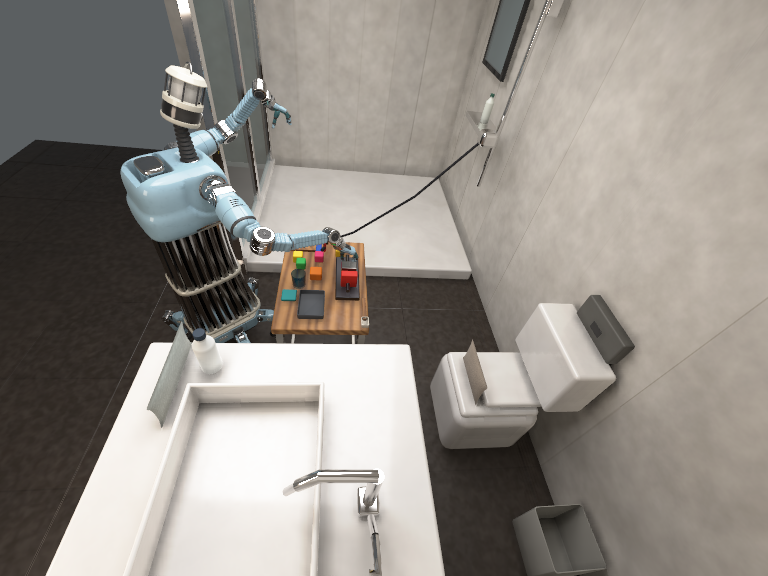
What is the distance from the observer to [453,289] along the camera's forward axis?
9.966ft

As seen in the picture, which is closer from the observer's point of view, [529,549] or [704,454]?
[704,454]

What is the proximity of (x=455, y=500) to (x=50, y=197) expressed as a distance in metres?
4.16

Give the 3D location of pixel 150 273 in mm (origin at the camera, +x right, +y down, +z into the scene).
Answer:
(-1812, -113, 2729)

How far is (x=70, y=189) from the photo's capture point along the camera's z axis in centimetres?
331.4

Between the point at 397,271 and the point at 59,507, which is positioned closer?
the point at 59,507

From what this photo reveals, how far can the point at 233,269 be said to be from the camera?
6.337 ft

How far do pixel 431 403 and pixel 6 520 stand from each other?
85.18 inches

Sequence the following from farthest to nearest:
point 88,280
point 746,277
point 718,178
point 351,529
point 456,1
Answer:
point 456,1
point 88,280
point 718,178
point 746,277
point 351,529

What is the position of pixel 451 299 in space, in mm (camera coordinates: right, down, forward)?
(567, 97, 2951)

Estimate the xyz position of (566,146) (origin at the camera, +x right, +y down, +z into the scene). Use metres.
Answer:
(1.008, -0.782, 1.943)

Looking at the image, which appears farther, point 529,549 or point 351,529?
point 529,549

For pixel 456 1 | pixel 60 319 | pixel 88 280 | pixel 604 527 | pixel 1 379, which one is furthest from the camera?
pixel 456 1

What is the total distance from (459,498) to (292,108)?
3.66 metres

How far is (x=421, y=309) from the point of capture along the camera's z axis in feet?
9.28

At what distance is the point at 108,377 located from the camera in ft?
6.97

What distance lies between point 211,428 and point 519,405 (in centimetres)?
141.4

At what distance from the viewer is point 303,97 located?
3.51 meters

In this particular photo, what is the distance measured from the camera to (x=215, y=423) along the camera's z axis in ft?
3.48

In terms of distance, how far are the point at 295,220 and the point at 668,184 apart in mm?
2687

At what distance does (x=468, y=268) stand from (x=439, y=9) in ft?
7.50

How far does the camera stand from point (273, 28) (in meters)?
3.09

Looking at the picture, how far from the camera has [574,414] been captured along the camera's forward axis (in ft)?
5.95
